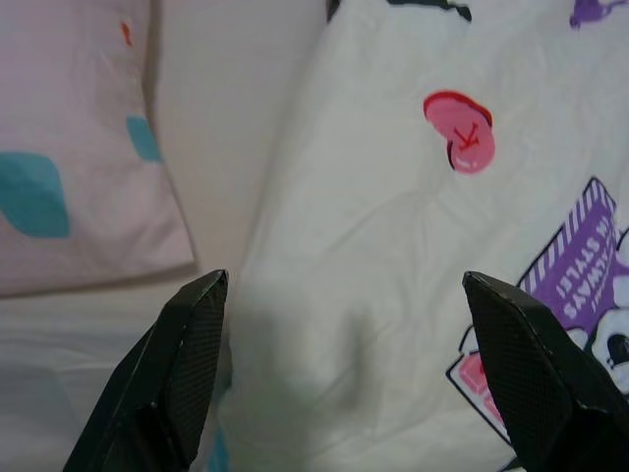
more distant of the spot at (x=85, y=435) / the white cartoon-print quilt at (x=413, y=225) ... The white cartoon-print quilt at (x=413, y=225).
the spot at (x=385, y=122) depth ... 307 millimetres.
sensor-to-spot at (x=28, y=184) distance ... 208 millimetres.
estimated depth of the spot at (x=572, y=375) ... 70 millimetres.
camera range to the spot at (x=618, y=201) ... 309 millimetres.
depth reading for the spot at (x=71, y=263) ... 235 millimetres.
